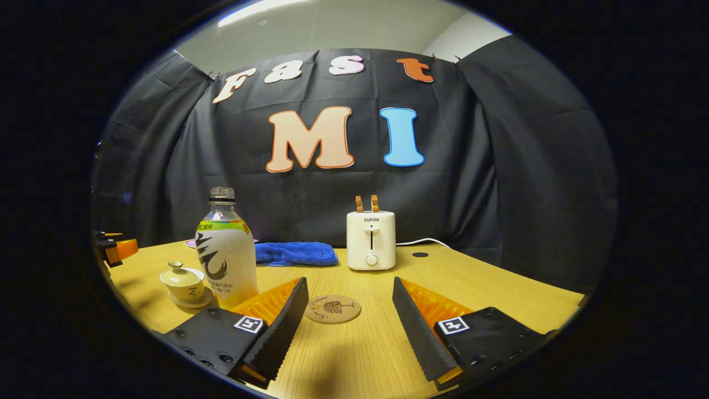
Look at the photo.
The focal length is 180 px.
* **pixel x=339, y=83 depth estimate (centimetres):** 88.2
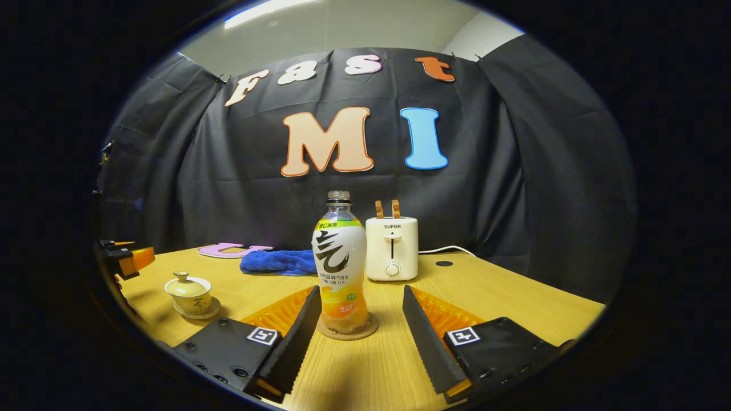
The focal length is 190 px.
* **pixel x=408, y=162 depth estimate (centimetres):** 84.8
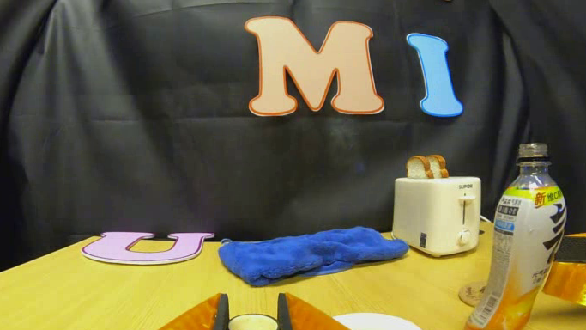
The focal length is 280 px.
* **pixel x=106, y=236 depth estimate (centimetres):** 64.3
